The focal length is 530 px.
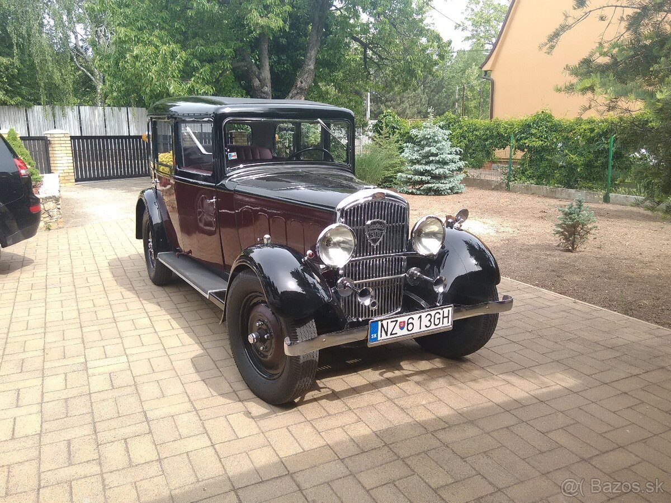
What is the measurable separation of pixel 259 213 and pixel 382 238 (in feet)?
3.48

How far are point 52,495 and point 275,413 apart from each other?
1284mm

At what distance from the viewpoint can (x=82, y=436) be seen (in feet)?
10.3

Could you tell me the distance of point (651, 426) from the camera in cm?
321

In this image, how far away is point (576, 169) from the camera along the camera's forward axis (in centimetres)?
1291

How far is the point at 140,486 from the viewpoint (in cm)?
268

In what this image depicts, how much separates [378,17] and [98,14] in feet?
42.2

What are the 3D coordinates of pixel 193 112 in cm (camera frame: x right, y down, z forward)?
(-132, -129, 493)

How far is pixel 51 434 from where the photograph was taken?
10.3ft

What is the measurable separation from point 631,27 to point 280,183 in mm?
3200

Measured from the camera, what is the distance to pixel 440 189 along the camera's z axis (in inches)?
537

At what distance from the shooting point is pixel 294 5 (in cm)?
1409

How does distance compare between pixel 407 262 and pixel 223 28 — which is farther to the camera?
pixel 223 28

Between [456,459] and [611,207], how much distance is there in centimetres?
1028

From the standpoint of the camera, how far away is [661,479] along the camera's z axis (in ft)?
8.91

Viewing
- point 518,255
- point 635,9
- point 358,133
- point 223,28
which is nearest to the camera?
point 635,9

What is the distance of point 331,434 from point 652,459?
1.77 meters

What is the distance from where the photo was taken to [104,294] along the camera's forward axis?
5.84 metres

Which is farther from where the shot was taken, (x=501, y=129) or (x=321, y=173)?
(x=501, y=129)

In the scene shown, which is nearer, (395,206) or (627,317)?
(395,206)

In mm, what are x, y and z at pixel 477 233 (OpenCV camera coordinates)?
(2408, -298, 8992)

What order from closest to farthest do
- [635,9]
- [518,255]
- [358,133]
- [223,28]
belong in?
[635,9] < [518,255] < [223,28] < [358,133]

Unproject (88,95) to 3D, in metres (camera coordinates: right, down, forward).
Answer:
(-12.90, -8.12, 27.70)
